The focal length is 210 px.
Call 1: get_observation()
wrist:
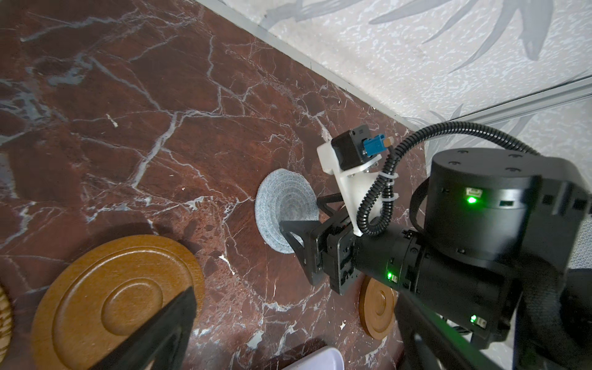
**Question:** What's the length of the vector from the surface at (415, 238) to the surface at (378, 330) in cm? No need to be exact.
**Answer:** ~29 cm

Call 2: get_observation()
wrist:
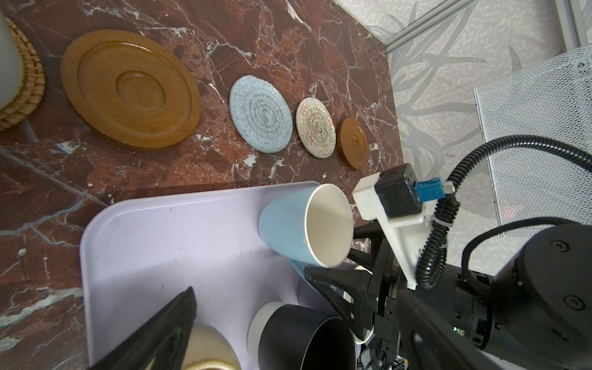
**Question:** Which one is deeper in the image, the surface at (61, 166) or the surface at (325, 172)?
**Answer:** the surface at (325, 172)

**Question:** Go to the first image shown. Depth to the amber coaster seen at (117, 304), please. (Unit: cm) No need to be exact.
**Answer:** ~17 cm

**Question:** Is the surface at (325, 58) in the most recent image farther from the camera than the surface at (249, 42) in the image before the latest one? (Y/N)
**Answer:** Y

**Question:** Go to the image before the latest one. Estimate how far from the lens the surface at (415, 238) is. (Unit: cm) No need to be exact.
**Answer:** ~18 cm

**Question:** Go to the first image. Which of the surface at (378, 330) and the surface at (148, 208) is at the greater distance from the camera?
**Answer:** the surface at (378, 330)

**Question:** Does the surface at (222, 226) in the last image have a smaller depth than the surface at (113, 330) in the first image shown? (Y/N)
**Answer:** N

